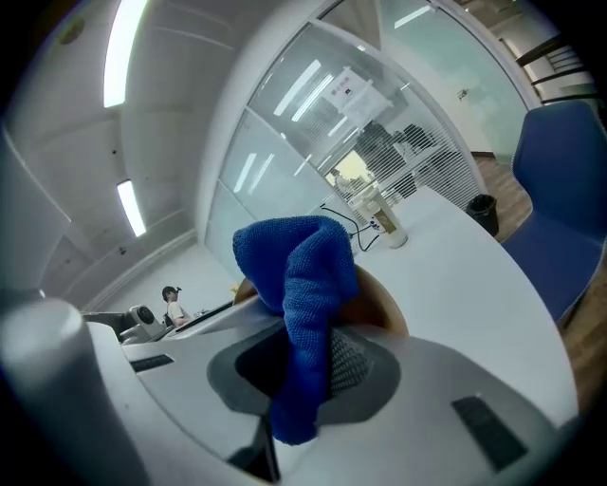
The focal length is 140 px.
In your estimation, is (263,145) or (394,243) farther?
(263,145)

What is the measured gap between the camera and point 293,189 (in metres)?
1.395

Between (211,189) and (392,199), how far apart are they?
2441mm

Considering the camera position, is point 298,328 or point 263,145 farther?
point 263,145

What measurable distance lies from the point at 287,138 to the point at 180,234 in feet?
10.797

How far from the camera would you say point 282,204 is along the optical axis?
1.553 metres

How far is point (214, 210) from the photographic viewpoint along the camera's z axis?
2205 millimetres

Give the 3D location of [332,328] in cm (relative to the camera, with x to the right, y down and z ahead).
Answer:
(1.5, 5.2, 8.0)

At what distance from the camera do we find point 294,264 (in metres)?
0.086

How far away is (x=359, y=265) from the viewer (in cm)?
47.8

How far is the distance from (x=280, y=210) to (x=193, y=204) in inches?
88.80

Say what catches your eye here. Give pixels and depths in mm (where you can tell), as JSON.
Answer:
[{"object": "bowl", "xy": [385, 307]}, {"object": "blue cloth", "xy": [298, 284], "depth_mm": 84}]

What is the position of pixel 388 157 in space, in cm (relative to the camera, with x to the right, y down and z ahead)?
(61.9, -66.7, 91.3)

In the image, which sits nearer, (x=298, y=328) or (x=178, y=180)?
(x=298, y=328)

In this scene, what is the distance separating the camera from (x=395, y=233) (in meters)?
0.360

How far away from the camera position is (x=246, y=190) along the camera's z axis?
5.498ft

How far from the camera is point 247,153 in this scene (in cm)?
139.5

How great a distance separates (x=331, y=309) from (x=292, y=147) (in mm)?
1446
